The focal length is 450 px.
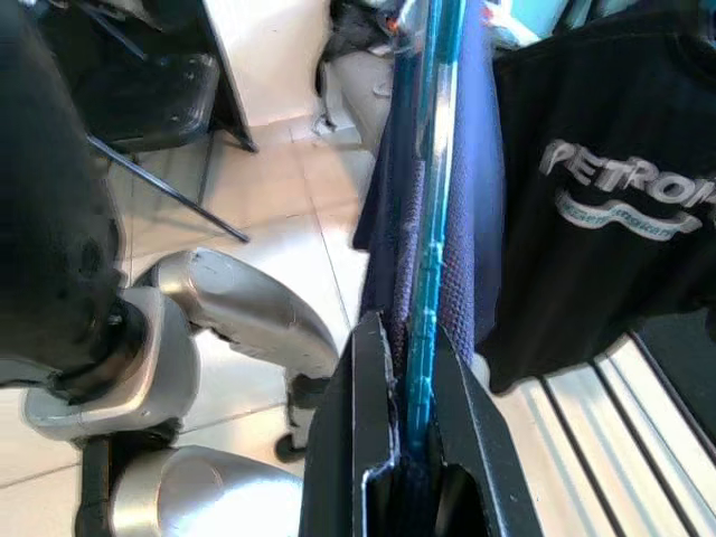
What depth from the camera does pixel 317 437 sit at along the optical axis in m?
0.069

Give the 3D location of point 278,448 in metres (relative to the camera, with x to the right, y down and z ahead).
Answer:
(-0.149, 0.344, 0.825)

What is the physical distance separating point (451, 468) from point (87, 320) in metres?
0.267

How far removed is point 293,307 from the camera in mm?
525

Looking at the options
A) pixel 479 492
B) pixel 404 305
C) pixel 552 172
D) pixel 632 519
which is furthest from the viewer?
pixel 632 519

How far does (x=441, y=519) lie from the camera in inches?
2.62

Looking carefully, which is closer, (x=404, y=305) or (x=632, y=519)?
(x=404, y=305)

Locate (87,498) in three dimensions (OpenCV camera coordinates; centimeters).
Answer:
(-19.3, 16.9, 31.7)

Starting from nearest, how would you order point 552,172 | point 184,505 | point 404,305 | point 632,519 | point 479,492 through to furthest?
point 479,492 → point 404,305 → point 184,505 → point 552,172 → point 632,519

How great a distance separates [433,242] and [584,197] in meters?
0.426

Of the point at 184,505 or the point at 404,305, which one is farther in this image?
the point at 184,505

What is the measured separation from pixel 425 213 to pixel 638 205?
16.73 inches

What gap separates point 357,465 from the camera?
62mm

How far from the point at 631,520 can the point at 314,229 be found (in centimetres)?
88.7

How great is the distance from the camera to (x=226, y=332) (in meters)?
0.473

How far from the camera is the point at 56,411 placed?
12.58 inches

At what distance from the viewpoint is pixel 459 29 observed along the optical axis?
8.8 centimetres

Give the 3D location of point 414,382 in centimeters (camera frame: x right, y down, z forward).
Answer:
(0.9, 1.9, 7.3)

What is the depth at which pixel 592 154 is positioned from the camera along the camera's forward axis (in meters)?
0.416

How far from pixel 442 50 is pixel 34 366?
0.281 meters

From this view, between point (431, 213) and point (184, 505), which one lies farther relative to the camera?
point (184, 505)

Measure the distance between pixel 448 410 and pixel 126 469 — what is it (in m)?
0.345

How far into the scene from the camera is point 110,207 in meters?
0.282
